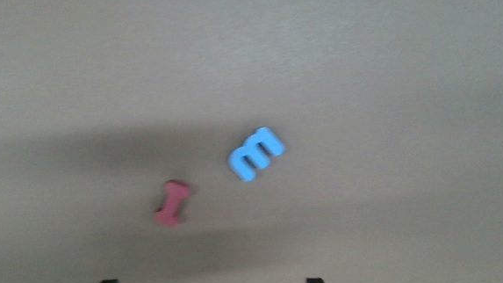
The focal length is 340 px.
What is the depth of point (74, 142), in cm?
23.6
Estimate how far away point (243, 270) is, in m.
0.26
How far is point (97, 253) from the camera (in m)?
0.25
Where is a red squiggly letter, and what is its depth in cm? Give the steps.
Location: (171, 203)
Opposite edges: (165, 224), (179, 182)
Apparent size = √((179 − 165)² + (224 − 182)²) = 44 px
Physical size ≈ 3.3 cm
Depth = focal length × physical size / apparent size = 340 × 3.3 / 44 = 25.5 cm
